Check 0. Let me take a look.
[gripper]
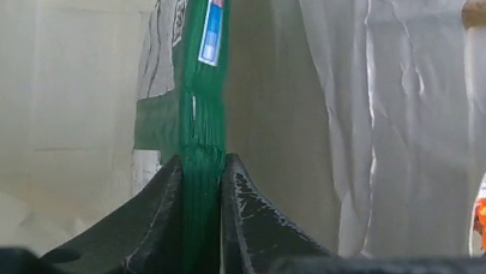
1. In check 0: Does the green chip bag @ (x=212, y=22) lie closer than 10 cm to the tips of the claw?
yep
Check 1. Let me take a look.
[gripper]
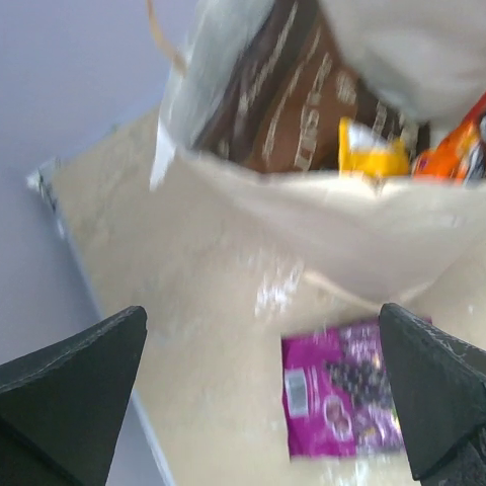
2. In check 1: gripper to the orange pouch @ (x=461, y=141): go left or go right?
right
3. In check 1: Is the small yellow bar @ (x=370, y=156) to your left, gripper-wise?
nope
